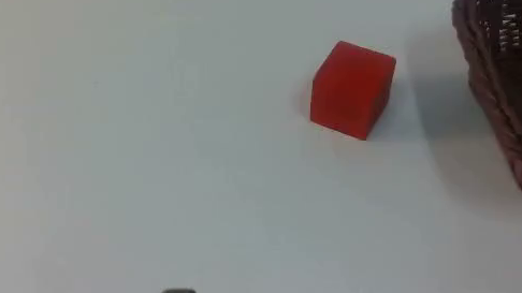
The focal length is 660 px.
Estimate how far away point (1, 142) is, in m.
0.54
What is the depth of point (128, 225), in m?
0.48
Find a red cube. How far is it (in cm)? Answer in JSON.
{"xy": [352, 90], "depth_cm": 49.3}
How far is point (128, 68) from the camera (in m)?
0.59
